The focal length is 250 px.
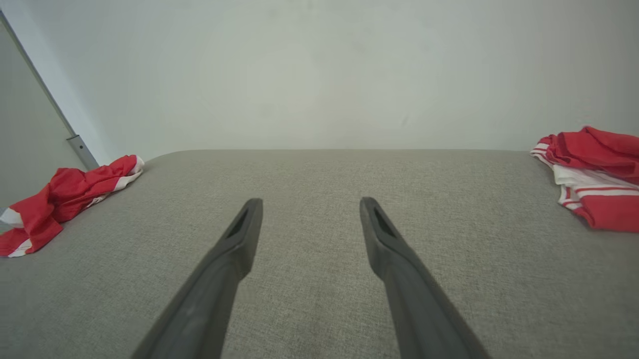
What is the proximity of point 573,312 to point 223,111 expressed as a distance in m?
0.725

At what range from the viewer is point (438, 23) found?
420 millimetres

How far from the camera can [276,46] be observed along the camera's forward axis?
537mm

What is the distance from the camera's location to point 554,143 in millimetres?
288

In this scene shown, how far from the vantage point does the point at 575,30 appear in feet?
1.178

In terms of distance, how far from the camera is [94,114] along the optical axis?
0.870 m

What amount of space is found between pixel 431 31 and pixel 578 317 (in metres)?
0.453

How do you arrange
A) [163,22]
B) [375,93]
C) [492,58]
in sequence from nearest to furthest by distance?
[492,58] < [375,93] < [163,22]

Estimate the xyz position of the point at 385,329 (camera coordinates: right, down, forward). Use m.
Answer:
(0.045, 0.101, 0.161)

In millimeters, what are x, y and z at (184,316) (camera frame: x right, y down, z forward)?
(-32, 33, 58)

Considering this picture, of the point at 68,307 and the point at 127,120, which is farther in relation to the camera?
the point at 127,120

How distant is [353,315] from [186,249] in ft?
0.607

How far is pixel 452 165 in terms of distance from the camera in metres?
0.325

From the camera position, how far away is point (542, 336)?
140mm

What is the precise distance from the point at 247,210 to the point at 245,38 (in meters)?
0.579

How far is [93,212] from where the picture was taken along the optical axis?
37.0 cm

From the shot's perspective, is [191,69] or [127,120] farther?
[127,120]

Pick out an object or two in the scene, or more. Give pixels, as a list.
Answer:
- red jersey (594, 180)
